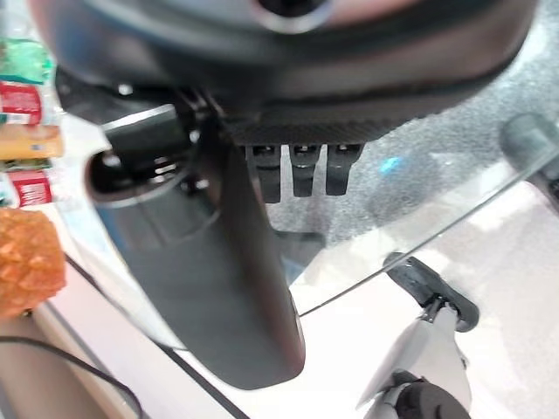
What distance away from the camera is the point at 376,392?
273 mm

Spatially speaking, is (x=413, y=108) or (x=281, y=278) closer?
(x=413, y=108)

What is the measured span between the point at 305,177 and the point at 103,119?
0.133m

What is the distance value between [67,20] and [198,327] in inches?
2.44

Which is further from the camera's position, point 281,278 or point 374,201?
point 374,201

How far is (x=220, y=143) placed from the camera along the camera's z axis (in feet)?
0.176

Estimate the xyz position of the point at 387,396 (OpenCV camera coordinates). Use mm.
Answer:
(109, 178, 260)

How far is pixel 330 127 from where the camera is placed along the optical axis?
6.4 centimetres

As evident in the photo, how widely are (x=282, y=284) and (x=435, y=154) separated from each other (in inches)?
21.27

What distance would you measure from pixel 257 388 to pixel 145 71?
0.094 meters

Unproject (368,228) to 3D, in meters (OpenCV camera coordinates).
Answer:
(0.205, 0.023, 0.594)

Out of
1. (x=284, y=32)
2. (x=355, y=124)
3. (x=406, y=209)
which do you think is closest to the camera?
(x=284, y=32)

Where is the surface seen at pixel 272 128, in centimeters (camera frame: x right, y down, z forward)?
(-0.1, -2.2, 6.4)

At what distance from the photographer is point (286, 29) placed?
3.9 centimetres

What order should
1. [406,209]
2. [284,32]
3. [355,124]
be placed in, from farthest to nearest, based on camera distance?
[406,209], [355,124], [284,32]

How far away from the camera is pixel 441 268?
1.843 ft

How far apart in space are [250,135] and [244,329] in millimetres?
50

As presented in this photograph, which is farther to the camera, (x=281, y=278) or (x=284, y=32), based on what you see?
(x=281, y=278)

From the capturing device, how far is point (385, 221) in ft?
1.874

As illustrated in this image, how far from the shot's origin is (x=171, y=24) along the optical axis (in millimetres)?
37

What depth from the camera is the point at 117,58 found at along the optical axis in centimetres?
4.1

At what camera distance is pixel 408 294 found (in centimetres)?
59.8

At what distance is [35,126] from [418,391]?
52.0 centimetres
